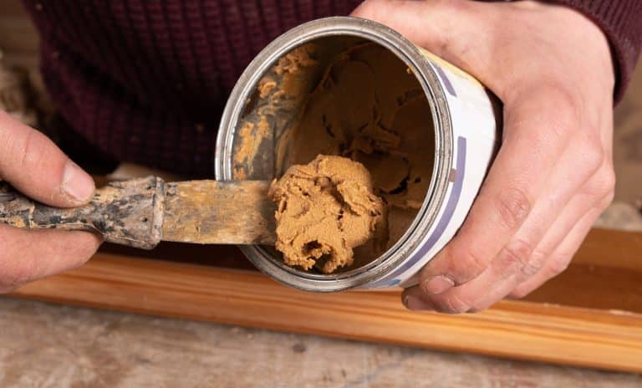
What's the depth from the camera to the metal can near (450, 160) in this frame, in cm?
About 33.6 cm from the camera.

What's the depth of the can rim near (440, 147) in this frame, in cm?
About 33.7 cm from the camera.

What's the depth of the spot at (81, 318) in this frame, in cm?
About 47.2 cm from the camera.

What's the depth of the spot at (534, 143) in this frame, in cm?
About 36.6 cm from the camera.

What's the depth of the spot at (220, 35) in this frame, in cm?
About 48.9 cm from the camera.

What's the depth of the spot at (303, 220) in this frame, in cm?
About 36.2 cm from the camera.

